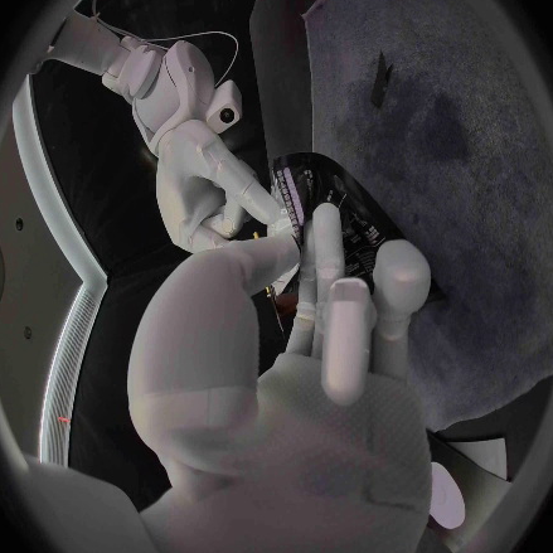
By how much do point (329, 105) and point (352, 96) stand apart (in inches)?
1.73

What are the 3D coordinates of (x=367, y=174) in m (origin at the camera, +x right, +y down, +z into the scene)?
(0.088, -0.079, 0.142)

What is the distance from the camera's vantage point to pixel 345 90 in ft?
0.401

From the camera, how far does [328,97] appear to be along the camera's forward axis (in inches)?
6.00

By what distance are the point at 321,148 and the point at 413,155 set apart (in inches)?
5.81

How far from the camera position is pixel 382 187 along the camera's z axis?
128 millimetres

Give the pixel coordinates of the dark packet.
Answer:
(344, 217)

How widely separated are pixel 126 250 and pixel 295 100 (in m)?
1.355

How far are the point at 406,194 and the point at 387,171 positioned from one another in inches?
0.95

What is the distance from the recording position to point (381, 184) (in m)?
0.129

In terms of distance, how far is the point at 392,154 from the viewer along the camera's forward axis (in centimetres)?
10.5

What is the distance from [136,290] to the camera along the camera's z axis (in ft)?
3.128

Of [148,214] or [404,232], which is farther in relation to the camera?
[148,214]

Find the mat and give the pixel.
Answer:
[476,160]

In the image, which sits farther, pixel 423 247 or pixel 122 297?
pixel 122 297

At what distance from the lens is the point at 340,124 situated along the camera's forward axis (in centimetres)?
15.1

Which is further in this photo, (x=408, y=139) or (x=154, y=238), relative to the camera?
(x=154, y=238)

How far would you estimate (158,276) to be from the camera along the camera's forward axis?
3.351ft

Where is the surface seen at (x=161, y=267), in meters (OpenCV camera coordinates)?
(-0.813, -0.049, 1.057)
